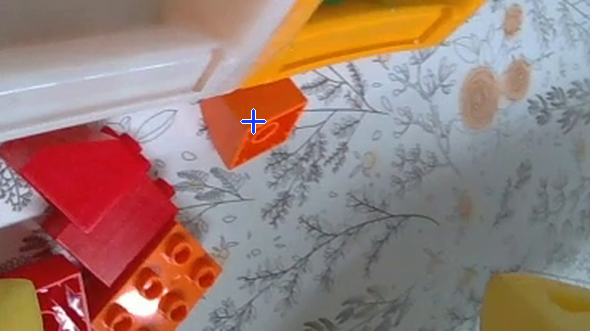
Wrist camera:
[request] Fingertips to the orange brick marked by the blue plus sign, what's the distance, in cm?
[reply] 14.4
